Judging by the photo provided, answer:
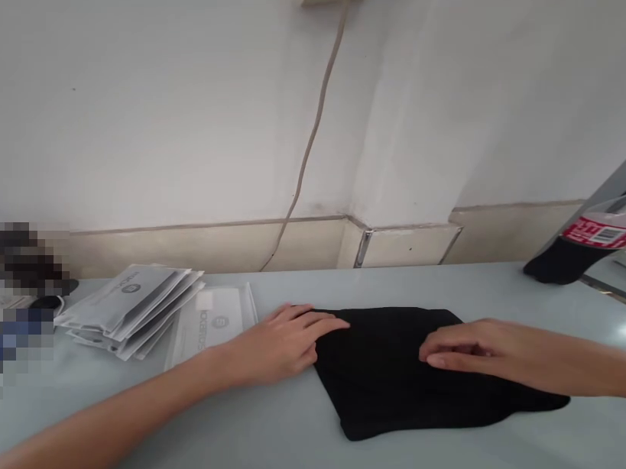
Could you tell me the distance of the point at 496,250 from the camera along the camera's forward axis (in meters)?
0.778

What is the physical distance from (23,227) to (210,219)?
13.82 inches

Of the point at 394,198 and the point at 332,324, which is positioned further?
the point at 394,198

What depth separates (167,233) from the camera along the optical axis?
1.563ft

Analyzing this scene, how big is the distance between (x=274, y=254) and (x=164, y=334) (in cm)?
31.3

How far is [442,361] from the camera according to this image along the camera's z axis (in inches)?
12.79

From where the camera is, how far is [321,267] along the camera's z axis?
0.653m

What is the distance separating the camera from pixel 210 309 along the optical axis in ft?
1.301

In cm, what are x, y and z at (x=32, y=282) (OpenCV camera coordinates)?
(-52.4, 12.3, 32.6)

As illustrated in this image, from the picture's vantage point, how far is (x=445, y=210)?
1.773ft

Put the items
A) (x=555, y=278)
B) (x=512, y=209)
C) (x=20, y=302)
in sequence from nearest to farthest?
(x=20, y=302) → (x=555, y=278) → (x=512, y=209)

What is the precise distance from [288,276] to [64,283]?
46.5 cm

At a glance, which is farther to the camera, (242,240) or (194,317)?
(242,240)

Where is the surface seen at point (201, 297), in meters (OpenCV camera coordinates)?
(-0.211, 0.158, 0.416)

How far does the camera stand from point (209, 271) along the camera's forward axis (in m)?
0.560

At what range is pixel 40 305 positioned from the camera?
1.085 feet

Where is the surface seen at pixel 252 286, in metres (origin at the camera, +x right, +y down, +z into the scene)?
(-0.122, 0.136, 0.460)

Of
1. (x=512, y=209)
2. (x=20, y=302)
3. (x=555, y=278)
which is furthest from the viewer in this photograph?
(x=512, y=209)

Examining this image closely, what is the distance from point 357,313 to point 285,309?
10.8 centimetres

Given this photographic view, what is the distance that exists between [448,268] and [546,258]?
0.508 feet

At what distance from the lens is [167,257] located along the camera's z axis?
514 mm

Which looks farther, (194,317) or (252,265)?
(252,265)

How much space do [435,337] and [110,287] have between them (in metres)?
0.471
